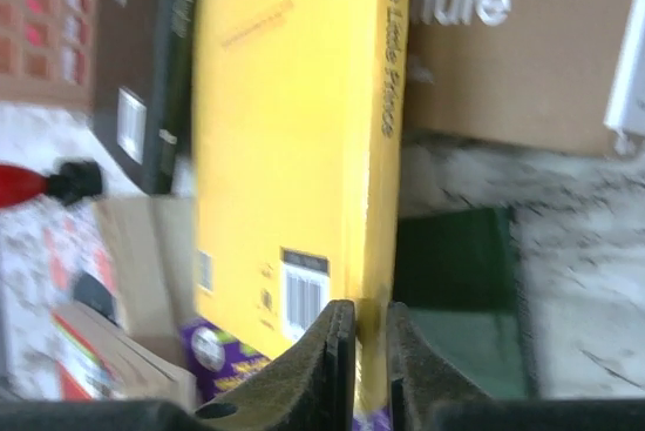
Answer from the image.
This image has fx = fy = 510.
Which side edge of the image does the yellow book seen at x=300, y=22 fail to be nearer to than the black book seen at x=142, y=81, right or left? Left.
The black book seen at x=142, y=81 is not as close as the yellow book seen at x=300, y=22 to which side edge of the photo, left or right? Right.
